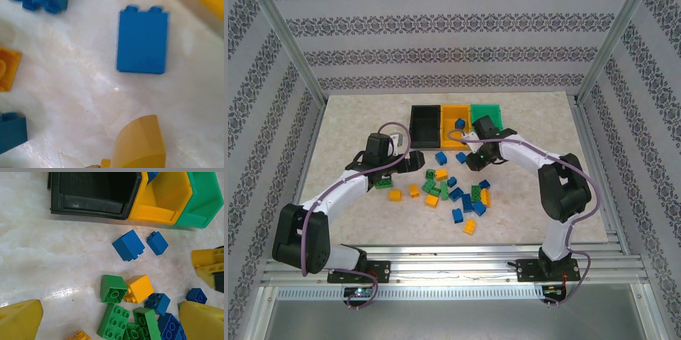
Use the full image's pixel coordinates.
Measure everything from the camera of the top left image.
the tall blue brick located at (142, 40) est. width = 3.1 centimetres
straight-line distance the tall blue brick located at (142, 40) to the yellow-orange brick located at (134, 165) = 9.0 centimetres
which farther the yellow-orange brick located at (134, 165) or the tall blue brick located at (142, 40) = The tall blue brick
